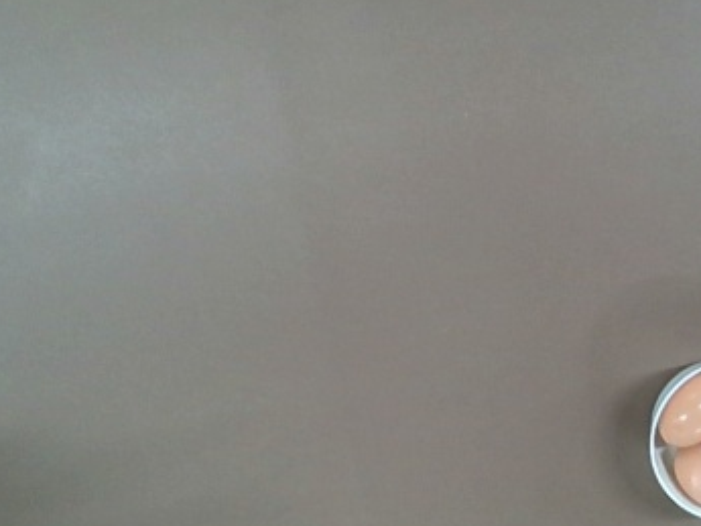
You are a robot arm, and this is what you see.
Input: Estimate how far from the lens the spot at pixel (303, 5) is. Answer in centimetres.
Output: 55.6 cm
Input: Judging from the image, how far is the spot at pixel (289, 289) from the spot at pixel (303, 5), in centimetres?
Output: 19.8 cm
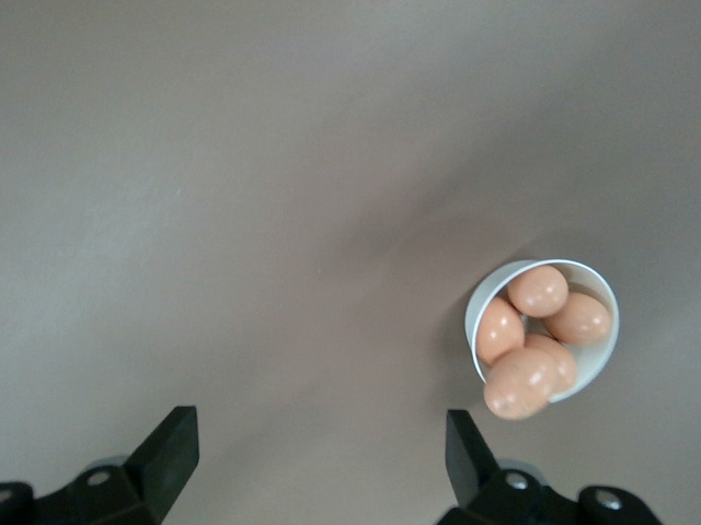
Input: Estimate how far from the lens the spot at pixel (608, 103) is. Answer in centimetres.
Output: 33.0 cm
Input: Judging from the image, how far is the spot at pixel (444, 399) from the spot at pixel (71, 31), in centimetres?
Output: 39.4 cm
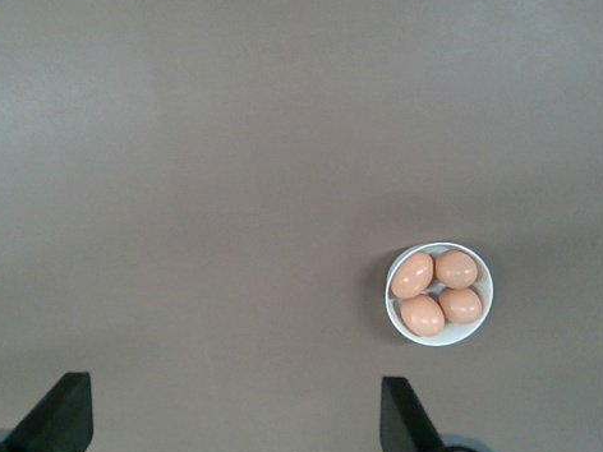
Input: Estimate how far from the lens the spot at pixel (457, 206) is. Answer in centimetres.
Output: 58.2 cm
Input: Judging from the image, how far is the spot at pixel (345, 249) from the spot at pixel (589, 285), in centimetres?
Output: 29.8 cm
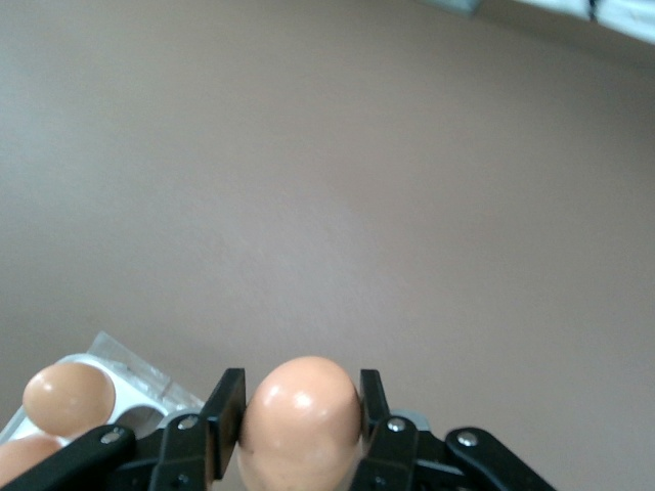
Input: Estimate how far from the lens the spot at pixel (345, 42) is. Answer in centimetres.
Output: 39.2 cm
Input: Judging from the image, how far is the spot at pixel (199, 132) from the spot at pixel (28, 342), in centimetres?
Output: 21.7 cm
